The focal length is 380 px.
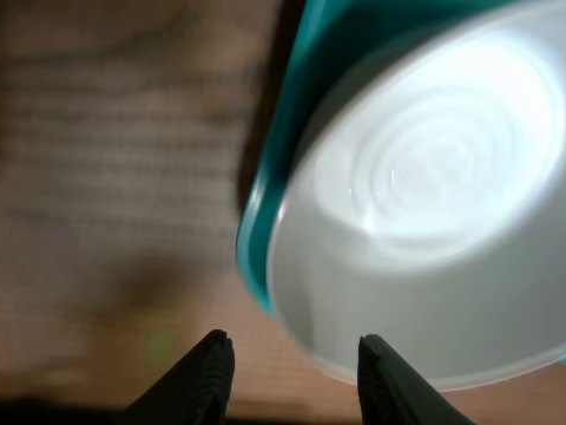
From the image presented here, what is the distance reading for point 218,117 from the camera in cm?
12.1

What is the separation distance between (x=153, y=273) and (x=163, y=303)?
0.019 m

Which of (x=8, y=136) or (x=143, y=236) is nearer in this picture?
(x=8, y=136)

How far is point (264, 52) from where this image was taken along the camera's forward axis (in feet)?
0.363

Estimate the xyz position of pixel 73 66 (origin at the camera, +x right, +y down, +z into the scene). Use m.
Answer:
(-0.058, -0.041, 0.108)

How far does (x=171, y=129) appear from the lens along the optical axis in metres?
0.121

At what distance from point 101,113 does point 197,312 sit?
9.5 cm

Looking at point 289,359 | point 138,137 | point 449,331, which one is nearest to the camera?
point 138,137

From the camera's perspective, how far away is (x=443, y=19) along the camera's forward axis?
0.105 metres

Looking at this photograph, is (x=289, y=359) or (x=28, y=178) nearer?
(x=28, y=178)

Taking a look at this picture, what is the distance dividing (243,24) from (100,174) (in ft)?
0.220

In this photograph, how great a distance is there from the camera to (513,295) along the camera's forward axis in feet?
0.462

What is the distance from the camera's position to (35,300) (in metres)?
0.159

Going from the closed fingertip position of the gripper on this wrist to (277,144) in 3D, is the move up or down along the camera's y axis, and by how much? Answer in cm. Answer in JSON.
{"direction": "up", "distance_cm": 5.4}

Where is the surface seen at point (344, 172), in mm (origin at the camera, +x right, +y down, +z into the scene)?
(21, -13, 128)

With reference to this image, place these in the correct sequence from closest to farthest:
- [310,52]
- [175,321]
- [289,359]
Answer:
[310,52]
[175,321]
[289,359]

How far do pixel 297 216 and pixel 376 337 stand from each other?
4.9 centimetres

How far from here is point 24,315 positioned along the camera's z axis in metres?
0.164

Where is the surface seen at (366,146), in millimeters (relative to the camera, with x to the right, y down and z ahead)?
(27, -21, 123)

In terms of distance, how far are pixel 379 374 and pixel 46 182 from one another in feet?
0.389

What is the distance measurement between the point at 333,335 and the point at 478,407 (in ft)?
0.664

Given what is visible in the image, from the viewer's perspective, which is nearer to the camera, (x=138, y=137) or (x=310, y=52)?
(x=310, y=52)

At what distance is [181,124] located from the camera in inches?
4.75

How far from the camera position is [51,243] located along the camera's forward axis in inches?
5.64

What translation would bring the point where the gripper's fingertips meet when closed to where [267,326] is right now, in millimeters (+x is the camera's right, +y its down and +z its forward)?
(-10, 21, 90)

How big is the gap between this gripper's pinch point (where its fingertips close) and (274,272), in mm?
20

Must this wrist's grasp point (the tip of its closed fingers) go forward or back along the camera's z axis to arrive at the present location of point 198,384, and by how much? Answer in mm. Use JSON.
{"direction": "back", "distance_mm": 28}
